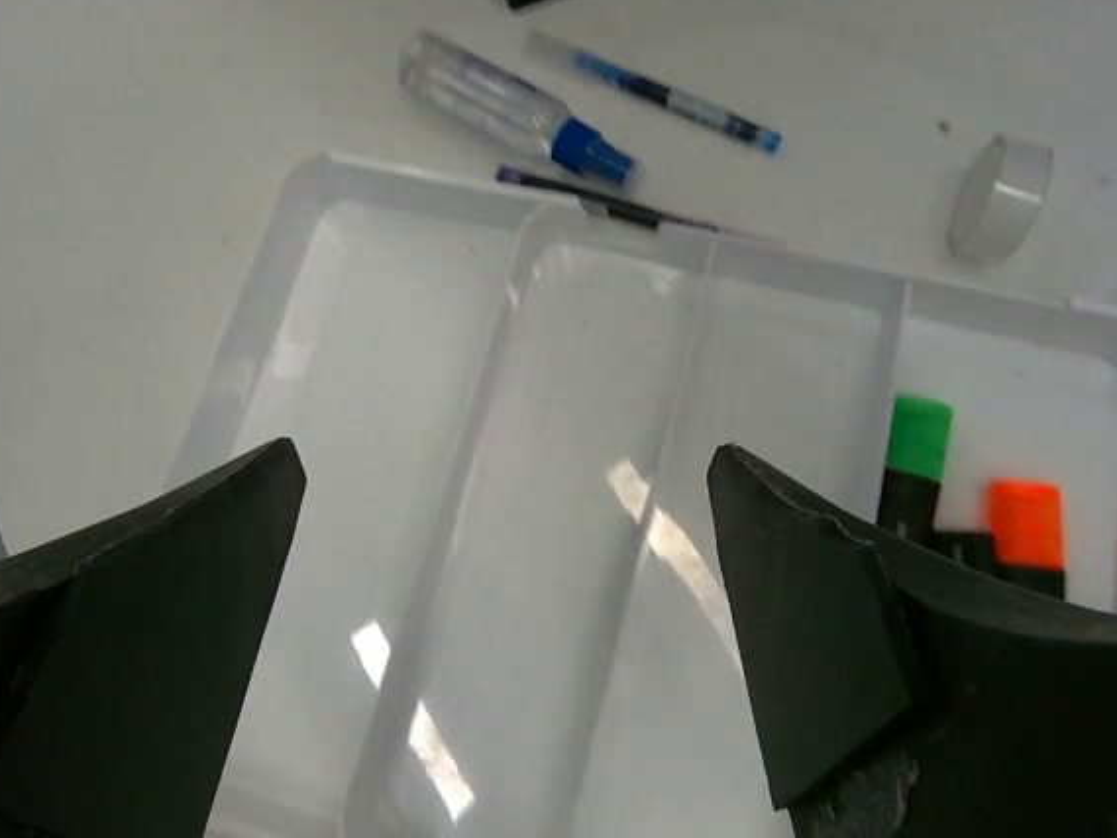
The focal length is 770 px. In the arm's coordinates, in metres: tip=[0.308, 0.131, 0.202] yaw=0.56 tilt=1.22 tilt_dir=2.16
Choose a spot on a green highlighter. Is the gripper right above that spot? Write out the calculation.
Green highlighter: pixel (921, 420)
Spot straight below the gripper: (553, 560)
Gap right in the picture ≈ 0.148 m
Gap up in the picture ≈ 0.052 m
Picture right, in the arm's axes = (cos(yaw), sin(yaw)) = (cos(0.56), sin(0.56)) = (0.847, 0.531)
Picture up, in the arm's axes = (-sin(yaw), cos(yaw)) = (-0.531, 0.847)
Move = gap right × picture right + gap up × picture up = 0.148 × (0.847, 0.531) + 0.052 × (-0.531, 0.847) = (0.098, 0.123) m
Goal = tip + move = (0.308, 0.131) + (0.098, 0.123) = (0.406, 0.254) m
Distance to move = √(0.098² + 0.123²) = 0.157 m
Lined up (within 0.02 m)? 0.157 ≥ 0.02, so no
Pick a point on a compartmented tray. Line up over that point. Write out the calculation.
Compartmented tray: pixel (507, 377)
Spot straight below the gripper: (553, 560)
Gap right in the picture ≈ -0.021 m
Gap up in the picture ≈ 0.081 m
Picture right, in the arm's axes = (cos(yaw), sin(yaw)) = (cos(0.56), sin(0.56)) = (0.847, 0.531)
Picture up, in the arm's axes = (-sin(yaw), cos(yaw)) = (-0.531, 0.847)
Move = gap right × picture right + gap up × picture up = -0.021 × (0.847, 0.531) + 0.081 × (-0.531, 0.847) = (-0.061, 0.057) m
Goal = tip + move = (0.308, 0.131) + (-0.061, 0.057) = (0.247, 0.188) m
Distance to move = √((-0.061)² + 0.057²) = 0.083 m
Lined up to begin with (within 0.02 m)? 0.083 ≥ 0.02, so no
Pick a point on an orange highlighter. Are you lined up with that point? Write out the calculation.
Orange highlighter: pixel (1021, 509)
Spot straight below the gripper: (553, 560)
Gap right in the picture ≈ 0.183 m
Gap up in the picture ≈ 0.016 m
Picture right, in the arm's axes = (cos(yaw), sin(yaw)) = (cos(0.56), sin(0.56)) = (0.847, 0.531)
Picture up, in the arm's axes = (-sin(yaw), cos(yaw)) = (-0.531, 0.847)
Move = gap right × picture right + gap up × picture up = 0.183 × (0.847, 0.531) + 0.016 × (-0.531, 0.847) = (0.147, 0.111) m
Goal = tip + move = (0.308, 0.131) + (0.147, 0.111) = (0.455, 0.242) m
Distance to move = √(0.147² + 0.111²) = 0.184 m
Lined up (within 0.02 m)? 0.184 ≥ 0.02, so no
